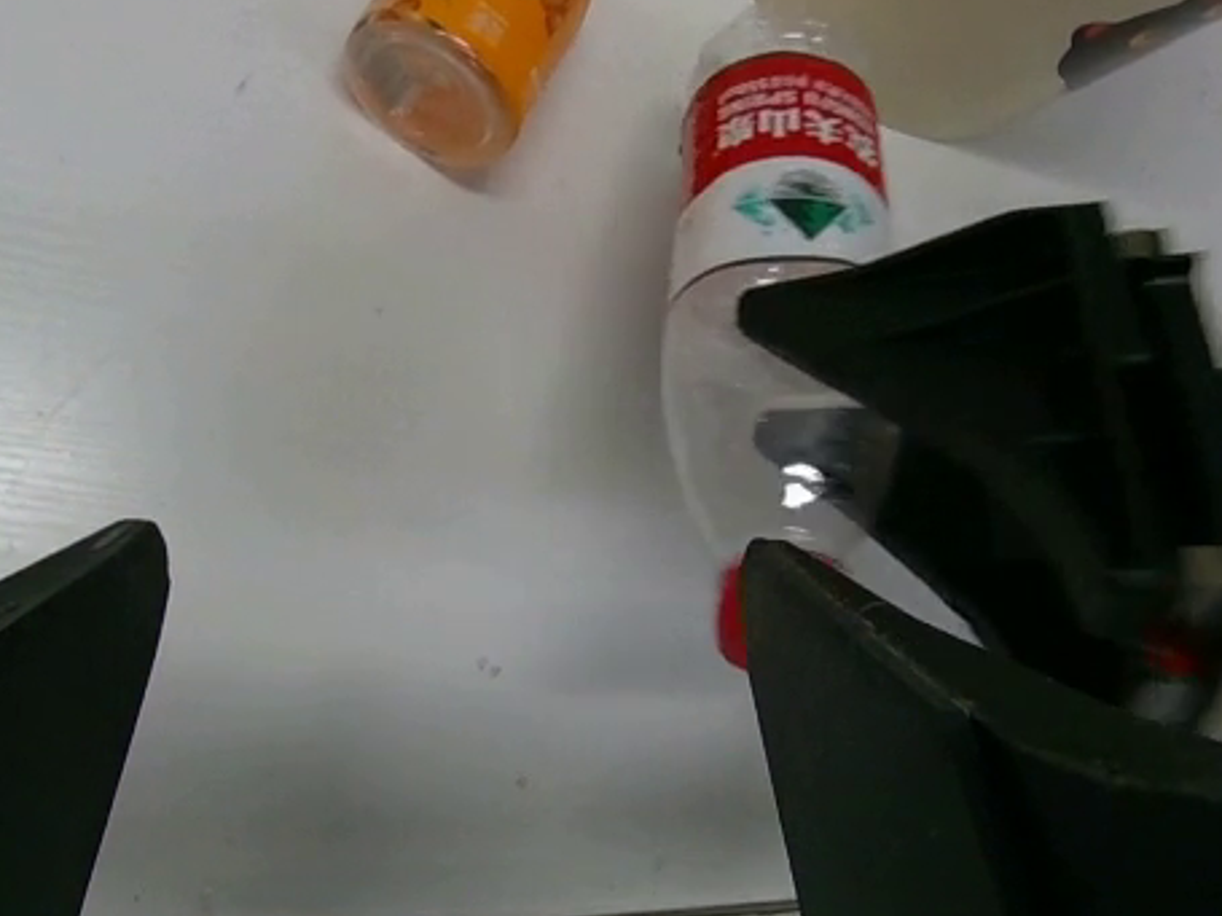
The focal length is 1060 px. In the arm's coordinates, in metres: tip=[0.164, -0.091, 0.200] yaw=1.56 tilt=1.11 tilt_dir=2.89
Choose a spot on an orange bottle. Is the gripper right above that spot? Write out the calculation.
Orange bottle: pixel (463, 38)
Where the gripper would land: (201, 589)
Offset right in the picture: about 0.057 m
Offset up in the picture: about 0.162 m
Picture right, in the arm's axes = (cos(yaw), sin(yaw)) = (cos(1.56), sin(1.56)) = (0.011, 1.000)
Picture up, in the arm's axes = (-sin(yaw), cos(yaw)) = (-1.000, 0.011)
Move = offset right * picture right + offset up * picture up = 0.057 * (0.011, 1.000) + 0.162 * (-1.000, 0.011) = (-0.161, 0.059) m
New position = tip + move = (0.164, -0.091) + (-0.161, 0.059) = (0.003, -0.032) m
Length of the move = sqrt((-0.161)^2 + 0.059^2) = 0.171 m
Lined up (within 0.02 m)? 0.171 >= 0.02, so no
